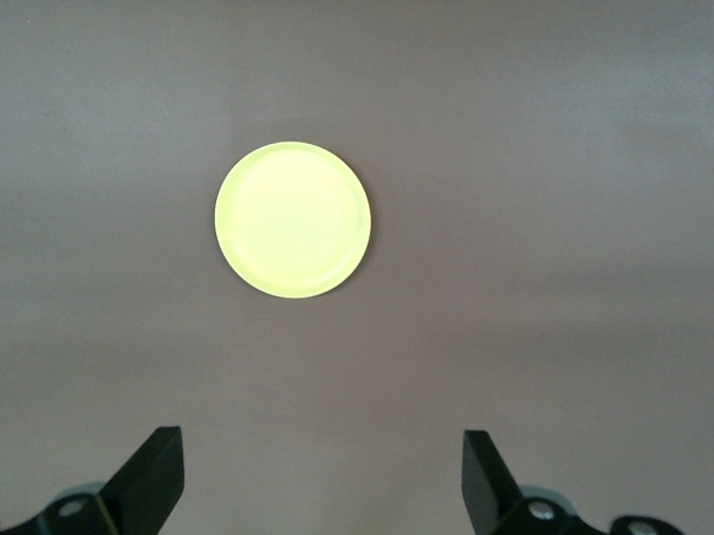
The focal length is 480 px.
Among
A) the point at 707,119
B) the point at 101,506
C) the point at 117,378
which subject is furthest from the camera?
the point at 117,378

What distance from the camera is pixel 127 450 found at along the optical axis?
646mm

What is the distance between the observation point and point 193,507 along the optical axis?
66.0 centimetres

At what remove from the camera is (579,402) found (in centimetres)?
61.2

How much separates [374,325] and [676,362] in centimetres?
38.9

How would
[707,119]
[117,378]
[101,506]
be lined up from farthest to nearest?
[117,378] → [707,119] → [101,506]

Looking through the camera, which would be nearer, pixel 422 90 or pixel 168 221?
pixel 422 90

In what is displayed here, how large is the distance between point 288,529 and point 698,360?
590 millimetres

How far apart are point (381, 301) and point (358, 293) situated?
0.031 metres

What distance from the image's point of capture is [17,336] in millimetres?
622

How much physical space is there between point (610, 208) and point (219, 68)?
0.492 metres

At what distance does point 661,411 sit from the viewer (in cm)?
61.1

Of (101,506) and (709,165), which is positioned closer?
(101,506)

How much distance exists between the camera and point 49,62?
1.831ft

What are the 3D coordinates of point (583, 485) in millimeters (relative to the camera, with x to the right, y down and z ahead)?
(305, 293, 633)

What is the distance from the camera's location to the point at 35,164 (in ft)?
1.906

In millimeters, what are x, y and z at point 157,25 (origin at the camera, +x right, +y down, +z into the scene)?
(-230, -280, 546)

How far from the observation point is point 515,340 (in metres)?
0.600

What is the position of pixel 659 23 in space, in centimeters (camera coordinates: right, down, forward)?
(33.9, -27.3, 52.7)

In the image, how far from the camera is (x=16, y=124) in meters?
0.573

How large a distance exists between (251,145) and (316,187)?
0.092 metres

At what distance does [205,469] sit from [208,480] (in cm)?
1.7

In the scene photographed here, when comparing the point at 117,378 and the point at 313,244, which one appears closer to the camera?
the point at 313,244
